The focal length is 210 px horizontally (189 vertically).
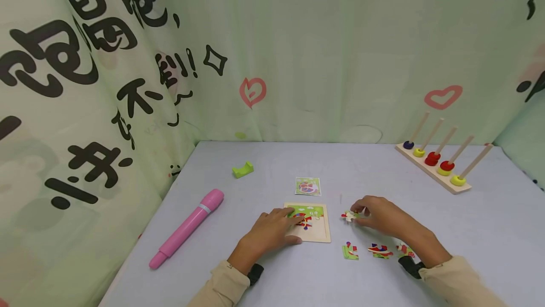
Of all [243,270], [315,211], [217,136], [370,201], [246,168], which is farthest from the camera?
[217,136]

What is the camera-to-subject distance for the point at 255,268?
415mm

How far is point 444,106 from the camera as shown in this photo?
1.853 ft

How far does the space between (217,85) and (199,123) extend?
20.0 centimetres

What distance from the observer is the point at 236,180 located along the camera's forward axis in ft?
2.097

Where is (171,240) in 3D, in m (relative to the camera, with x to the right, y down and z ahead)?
(-0.213, 0.221, 0.475)

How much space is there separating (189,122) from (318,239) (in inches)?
22.99

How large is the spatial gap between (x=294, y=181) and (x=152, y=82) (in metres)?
0.490

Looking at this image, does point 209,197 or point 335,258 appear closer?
point 335,258

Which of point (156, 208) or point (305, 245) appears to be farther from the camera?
point (156, 208)

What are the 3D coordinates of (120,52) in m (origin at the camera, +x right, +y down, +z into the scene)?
(-0.332, -0.256, 0.475)

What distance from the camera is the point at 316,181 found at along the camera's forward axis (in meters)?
0.610

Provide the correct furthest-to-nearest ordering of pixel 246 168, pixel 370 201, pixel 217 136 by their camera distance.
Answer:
pixel 217 136, pixel 246 168, pixel 370 201

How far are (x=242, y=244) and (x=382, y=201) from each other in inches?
11.68

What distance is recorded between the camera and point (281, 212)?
18.88 inches

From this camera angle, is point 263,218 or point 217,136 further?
point 217,136

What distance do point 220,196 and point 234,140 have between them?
0.285m

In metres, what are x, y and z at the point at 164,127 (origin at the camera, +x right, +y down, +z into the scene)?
(-0.306, -0.086, 0.630)

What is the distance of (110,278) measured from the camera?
0.458 metres

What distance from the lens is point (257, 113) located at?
0.676 meters

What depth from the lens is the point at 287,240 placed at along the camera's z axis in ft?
1.504

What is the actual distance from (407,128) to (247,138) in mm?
519

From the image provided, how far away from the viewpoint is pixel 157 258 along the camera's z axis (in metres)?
0.453
